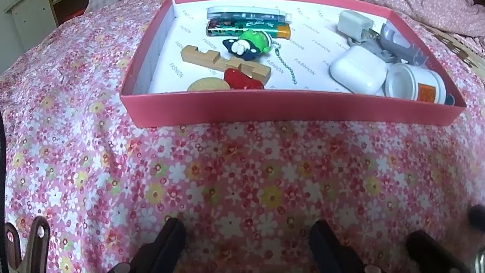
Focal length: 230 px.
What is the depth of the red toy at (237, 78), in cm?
16.5
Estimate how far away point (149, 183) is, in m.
0.13
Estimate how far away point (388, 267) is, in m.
0.11
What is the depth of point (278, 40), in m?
0.20
